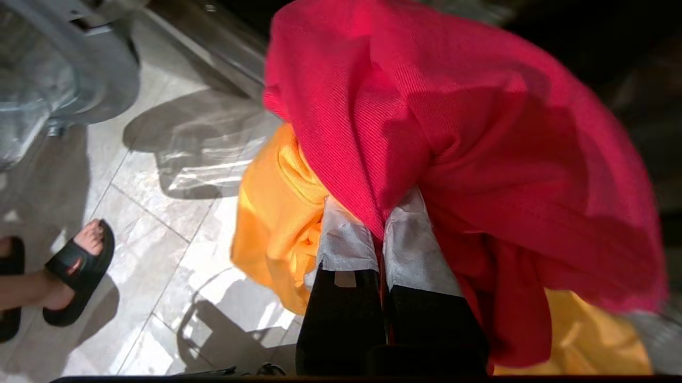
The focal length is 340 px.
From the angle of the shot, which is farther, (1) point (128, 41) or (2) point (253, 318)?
(2) point (253, 318)

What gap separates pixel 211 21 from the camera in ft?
1.47

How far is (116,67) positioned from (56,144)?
33.50 inches

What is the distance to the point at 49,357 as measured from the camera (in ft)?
3.10

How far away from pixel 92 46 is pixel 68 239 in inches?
32.45

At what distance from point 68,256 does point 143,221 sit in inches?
8.09

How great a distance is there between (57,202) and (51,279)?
0.908 ft

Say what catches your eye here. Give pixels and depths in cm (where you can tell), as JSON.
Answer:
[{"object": "black sandal", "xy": [80, 260], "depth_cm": 89.5}, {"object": "pink cloth", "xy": [458, 123]}]

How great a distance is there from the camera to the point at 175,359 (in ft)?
2.71

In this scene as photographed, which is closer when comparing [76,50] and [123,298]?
[76,50]

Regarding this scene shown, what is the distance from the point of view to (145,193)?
93.9 cm

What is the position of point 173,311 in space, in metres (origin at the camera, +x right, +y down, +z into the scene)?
(-0.411, 0.301, 0.849)

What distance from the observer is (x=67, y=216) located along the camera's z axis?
1.01 m

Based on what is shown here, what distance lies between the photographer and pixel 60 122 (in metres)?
0.55

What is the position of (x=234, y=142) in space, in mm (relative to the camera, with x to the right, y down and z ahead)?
(-270, -123, 882)

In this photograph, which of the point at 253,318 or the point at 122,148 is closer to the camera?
the point at 253,318

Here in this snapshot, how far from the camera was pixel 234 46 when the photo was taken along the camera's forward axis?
47.3cm

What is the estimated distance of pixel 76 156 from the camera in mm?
1039
